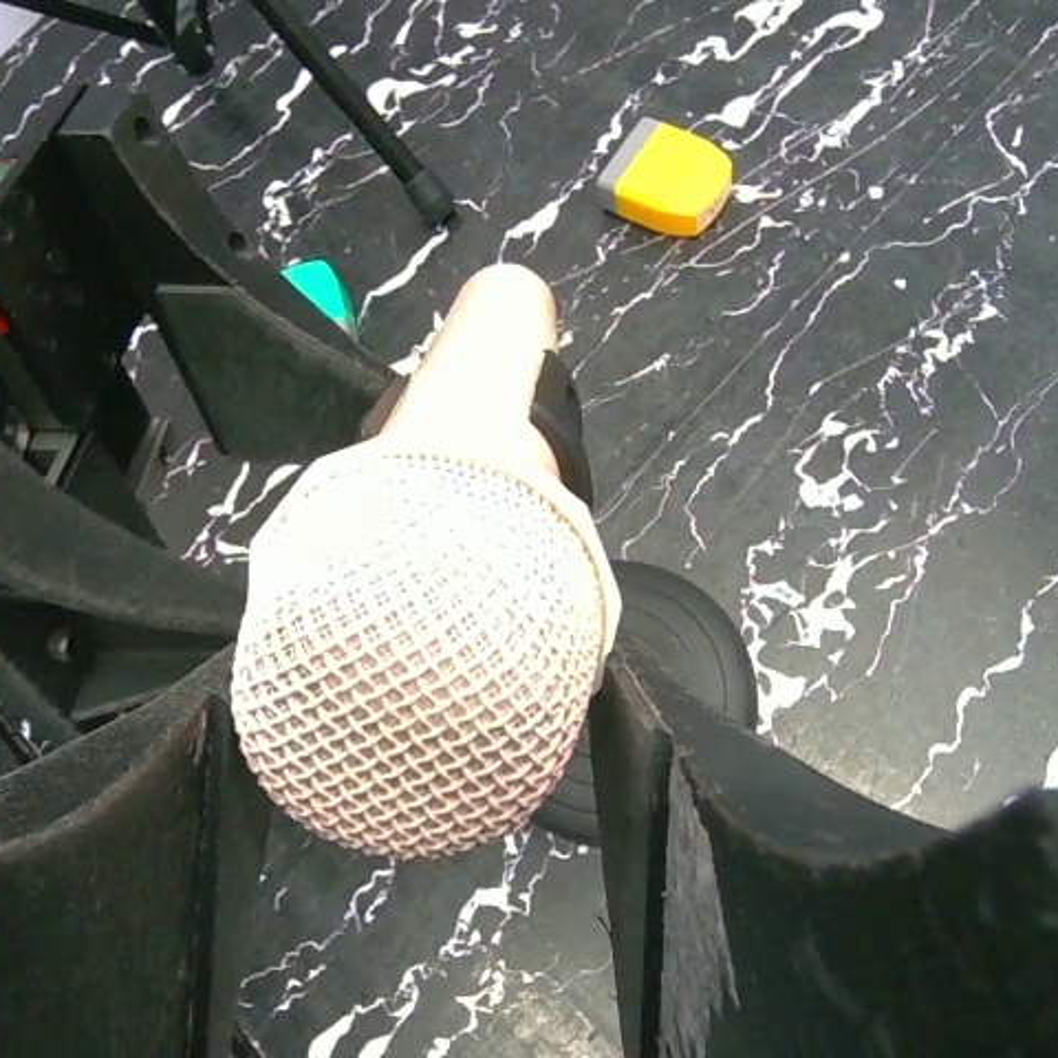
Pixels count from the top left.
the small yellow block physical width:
2.2 in
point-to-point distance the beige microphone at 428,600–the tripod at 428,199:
15.8 in
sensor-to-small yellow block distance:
16.9 in
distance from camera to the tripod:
18.4 in
